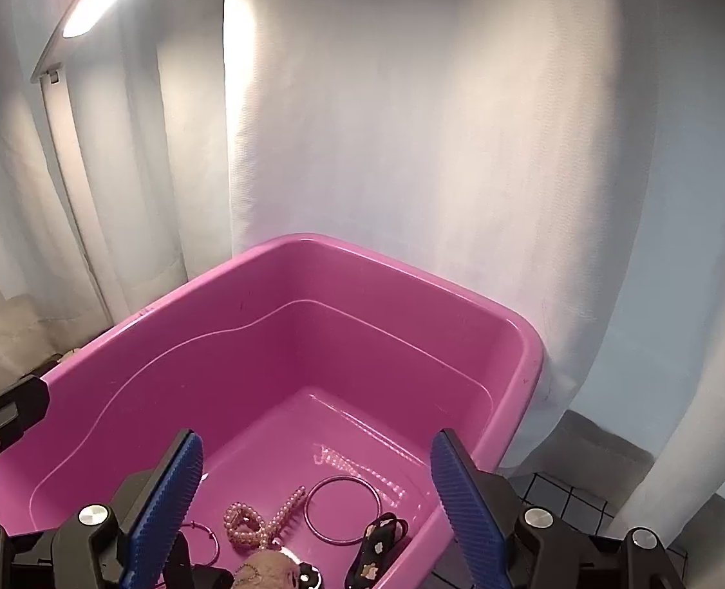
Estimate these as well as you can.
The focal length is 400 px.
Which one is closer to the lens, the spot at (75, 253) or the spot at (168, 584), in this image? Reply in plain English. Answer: The spot at (168, 584) is closest.
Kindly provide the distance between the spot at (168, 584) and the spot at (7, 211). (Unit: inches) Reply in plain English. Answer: It comes to 18.1 inches.
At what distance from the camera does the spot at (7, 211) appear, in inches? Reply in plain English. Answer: About 13.2 inches.
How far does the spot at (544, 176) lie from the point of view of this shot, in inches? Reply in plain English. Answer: About 8.4 inches from the camera.
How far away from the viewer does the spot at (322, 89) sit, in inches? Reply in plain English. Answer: Maybe 11.8 inches.
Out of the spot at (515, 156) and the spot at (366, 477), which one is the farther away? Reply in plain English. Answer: My answer is the spot at (366, 477).
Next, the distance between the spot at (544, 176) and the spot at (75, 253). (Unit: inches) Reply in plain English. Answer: 19.9 inches
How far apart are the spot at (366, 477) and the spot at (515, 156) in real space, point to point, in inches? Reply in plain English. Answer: Around 12.1 inches.
